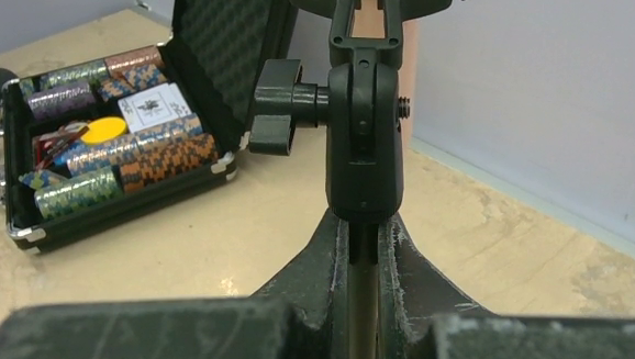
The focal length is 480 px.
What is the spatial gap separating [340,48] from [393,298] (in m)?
0.066

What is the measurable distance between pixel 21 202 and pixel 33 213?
0.019 metres

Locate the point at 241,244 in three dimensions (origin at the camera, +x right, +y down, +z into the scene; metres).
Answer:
(-0.070, 0.060, 0.460)

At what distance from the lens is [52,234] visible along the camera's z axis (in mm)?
458

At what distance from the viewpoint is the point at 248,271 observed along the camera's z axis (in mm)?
437

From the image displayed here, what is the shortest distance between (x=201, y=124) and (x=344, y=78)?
0.442 metres

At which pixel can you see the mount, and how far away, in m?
[365, 231], 0.118 m

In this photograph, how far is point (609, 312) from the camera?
37.0 cm

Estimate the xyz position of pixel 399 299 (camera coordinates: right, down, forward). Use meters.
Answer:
(0.014, 0.020, 0.078)

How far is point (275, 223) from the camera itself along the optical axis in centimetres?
47.7

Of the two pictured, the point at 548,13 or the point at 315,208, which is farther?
the point at 315,208

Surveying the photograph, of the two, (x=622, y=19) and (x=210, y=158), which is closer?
(x=622, y=19)

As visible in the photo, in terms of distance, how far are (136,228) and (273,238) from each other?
0.446ft

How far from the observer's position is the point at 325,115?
116 mm

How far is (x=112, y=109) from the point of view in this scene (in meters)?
0.611

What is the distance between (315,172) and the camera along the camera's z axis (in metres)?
0.524

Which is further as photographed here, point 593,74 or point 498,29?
point 498,29

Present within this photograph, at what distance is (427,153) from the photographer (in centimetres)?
54.2
